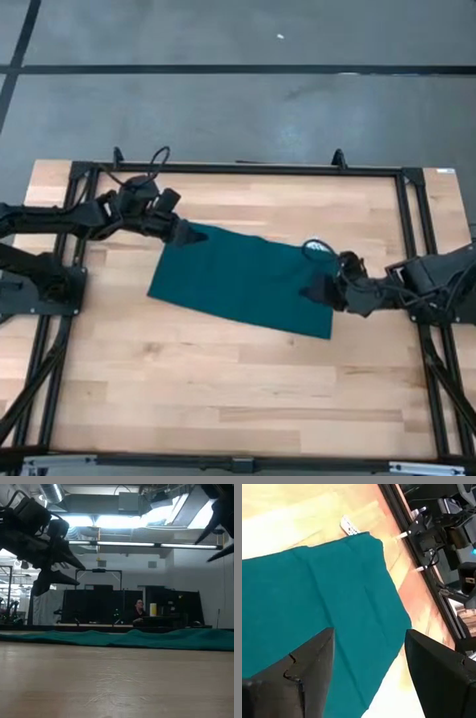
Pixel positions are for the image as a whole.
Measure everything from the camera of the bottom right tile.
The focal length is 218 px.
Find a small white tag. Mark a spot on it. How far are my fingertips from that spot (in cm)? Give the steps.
Where the fingertips would meet: pixel (369, 637), depth ≈ 11.0 cm
Small white tag: pixel (350, 525), depth ≈ 39.1 cm
Ahead = object depth - fingertip depth = 39.1 - 11.0 = 28.1 cm
Right of the fingertips ≈ -0.8 cm
Down from the fingertips ≈ -15.2 cm
Distance = √(ahead² + right² + down²) = √(28.1² + (-0.8)² + (-15.2)²) = 32.0 cm
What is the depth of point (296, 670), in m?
0.064
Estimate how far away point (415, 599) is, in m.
0.541
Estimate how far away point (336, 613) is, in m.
0.299
